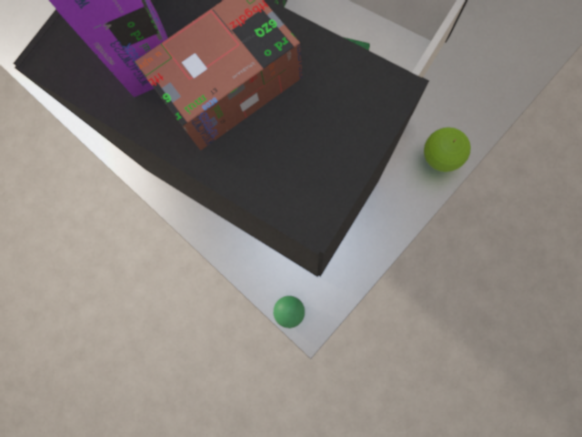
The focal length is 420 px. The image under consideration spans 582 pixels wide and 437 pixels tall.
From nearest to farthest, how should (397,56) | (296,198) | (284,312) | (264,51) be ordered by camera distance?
(264,51)
(296,198)
(397,56)
(284,312)

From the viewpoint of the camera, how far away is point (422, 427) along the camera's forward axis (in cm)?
146.7

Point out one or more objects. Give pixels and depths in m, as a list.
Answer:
- box (223, 67): 0.384 m
- ball (288, 311): 0.702 m

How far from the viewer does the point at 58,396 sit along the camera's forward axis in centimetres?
156.6

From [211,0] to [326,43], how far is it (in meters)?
0.14

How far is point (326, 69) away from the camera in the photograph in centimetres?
44.6

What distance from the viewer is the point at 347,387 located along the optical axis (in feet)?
4.95

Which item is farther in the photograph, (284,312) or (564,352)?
(564,352)

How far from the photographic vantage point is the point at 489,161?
1.64m

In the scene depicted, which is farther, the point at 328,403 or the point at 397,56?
the point at 328,403

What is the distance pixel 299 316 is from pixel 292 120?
0.38 m

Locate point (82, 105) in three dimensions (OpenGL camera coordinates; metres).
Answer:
(-0.229, 0.124, -0.455)

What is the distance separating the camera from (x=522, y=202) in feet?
5.26

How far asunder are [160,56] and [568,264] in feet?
5.47

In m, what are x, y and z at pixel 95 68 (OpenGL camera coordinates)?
(-0.218, 0.167, -0.463)

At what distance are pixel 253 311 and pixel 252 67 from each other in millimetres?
1303

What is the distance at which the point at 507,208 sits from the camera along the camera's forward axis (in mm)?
1603

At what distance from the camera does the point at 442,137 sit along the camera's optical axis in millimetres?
731
